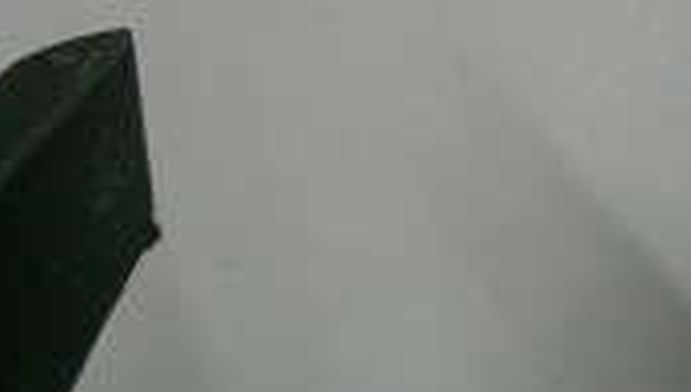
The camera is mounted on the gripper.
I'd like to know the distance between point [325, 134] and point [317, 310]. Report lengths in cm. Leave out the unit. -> 3.8
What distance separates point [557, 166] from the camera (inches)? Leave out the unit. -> 6.3
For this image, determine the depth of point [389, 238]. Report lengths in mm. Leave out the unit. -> 164
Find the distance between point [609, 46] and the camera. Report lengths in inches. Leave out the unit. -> 6.6
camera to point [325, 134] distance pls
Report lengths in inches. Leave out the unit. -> 7.1
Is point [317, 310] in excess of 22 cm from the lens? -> No
